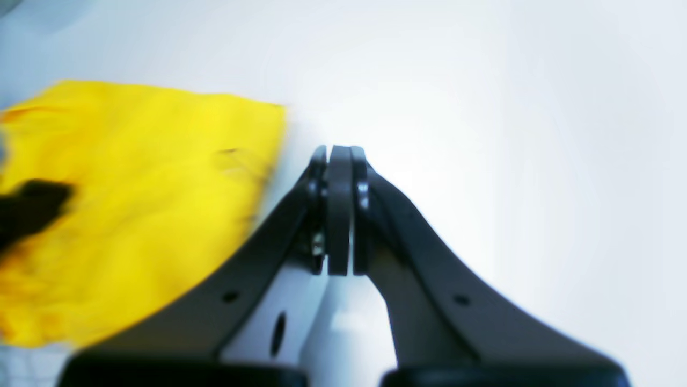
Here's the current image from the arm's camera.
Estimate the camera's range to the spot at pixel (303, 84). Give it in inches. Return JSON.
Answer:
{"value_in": 10.3}
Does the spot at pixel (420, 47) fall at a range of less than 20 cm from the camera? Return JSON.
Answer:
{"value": false}
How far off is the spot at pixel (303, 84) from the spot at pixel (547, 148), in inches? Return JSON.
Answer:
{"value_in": 8.1}
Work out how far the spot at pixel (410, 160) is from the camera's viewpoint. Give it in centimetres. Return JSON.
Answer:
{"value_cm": 23.9}
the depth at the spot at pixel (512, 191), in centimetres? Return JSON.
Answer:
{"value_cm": 22.5}
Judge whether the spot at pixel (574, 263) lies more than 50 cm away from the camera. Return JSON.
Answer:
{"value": false}
